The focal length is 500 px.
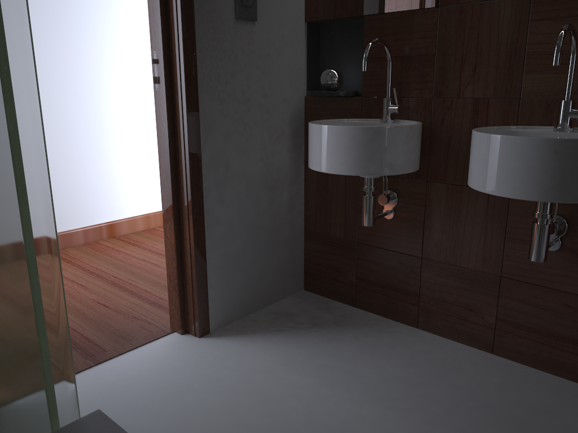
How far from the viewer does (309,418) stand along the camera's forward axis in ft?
5.09

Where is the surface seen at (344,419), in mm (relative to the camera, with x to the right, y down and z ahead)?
(172, 627, 1547)

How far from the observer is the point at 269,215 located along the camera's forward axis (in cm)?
224

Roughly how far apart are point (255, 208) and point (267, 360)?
2.13ft

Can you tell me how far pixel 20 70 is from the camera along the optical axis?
27.8 inches

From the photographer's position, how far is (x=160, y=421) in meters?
1.54

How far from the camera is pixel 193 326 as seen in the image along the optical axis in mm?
2054

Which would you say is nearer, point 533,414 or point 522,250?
point 533,414

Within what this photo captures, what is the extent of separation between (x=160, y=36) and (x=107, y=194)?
5.95ft

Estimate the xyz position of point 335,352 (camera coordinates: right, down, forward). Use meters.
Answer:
(0.18, 0.53, 1.93)

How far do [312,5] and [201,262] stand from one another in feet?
3.93

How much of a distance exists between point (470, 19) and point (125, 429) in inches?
68.8

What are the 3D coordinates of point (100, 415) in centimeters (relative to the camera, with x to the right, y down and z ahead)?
(-32, 34, 86)

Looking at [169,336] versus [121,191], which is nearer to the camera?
[169,336]

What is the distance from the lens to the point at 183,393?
1.68m

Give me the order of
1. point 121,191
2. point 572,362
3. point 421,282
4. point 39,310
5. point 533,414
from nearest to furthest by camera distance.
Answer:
point 39,310 < point 533,414 < point 572,362 < point 421,282 < point 121,191

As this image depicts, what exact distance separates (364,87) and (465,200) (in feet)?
2.04

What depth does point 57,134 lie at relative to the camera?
3047mm

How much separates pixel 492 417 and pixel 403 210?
0.84 metres

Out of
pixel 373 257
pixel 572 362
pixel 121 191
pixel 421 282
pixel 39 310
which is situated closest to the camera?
pixel 39 310

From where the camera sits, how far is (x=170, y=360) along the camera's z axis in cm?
188

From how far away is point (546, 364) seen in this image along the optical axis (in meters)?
1.78

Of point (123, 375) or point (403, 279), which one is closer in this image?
point (123, 375)
